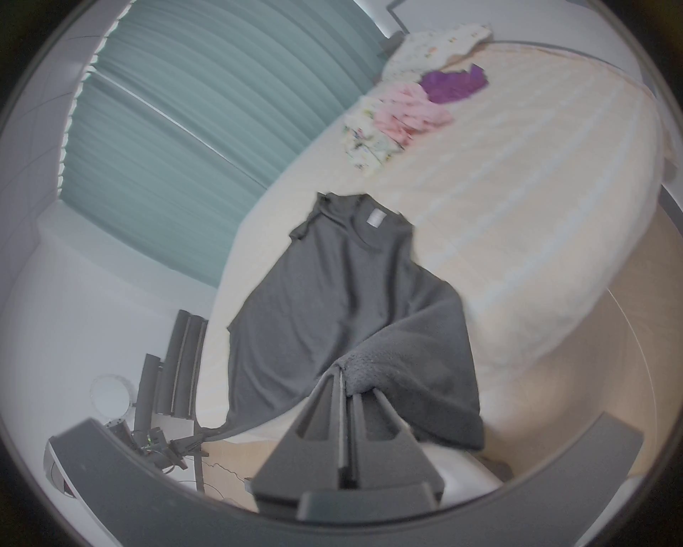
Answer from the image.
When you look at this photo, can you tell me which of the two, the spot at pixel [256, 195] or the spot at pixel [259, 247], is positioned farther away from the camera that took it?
the spot at pixel [256, 195]
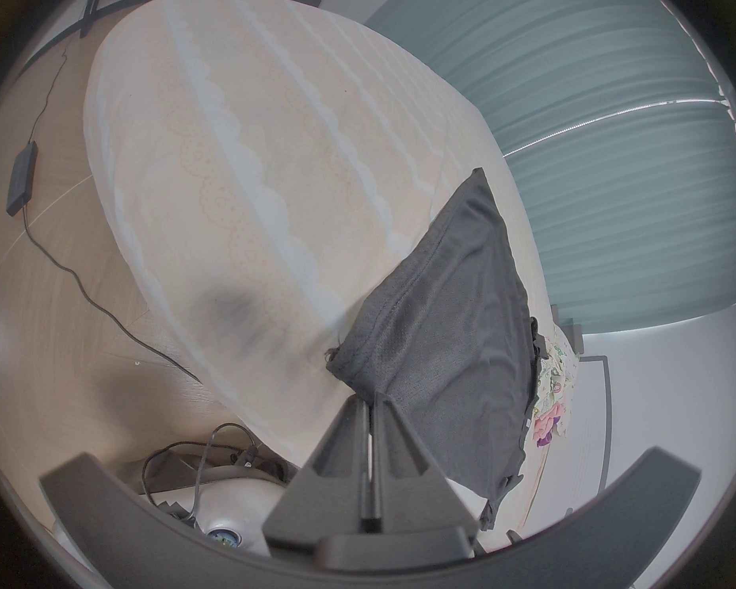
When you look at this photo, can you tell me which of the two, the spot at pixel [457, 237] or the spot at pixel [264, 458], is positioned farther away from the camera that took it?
the spot at pixel [264, 458]
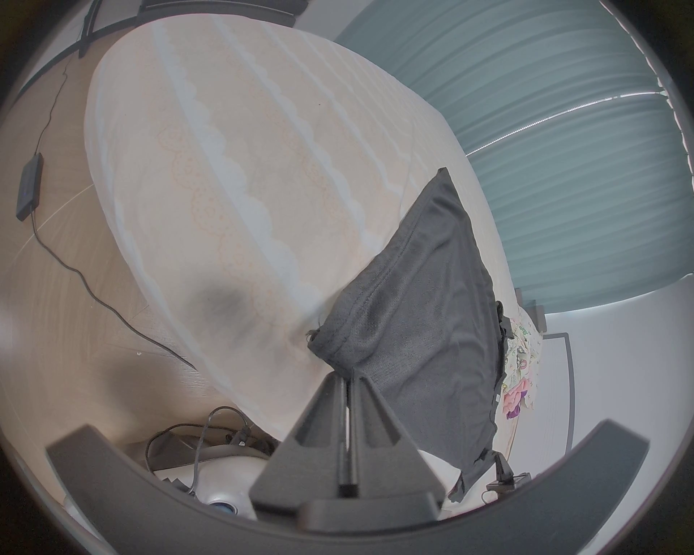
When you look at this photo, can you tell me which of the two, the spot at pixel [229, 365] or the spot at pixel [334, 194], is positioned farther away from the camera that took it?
the spot at pixel [334, 194]
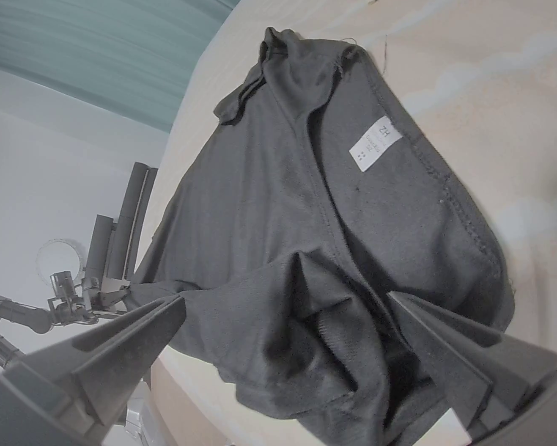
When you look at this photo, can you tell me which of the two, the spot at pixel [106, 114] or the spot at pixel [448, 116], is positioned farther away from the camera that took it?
the spot at pixel [106, 114]
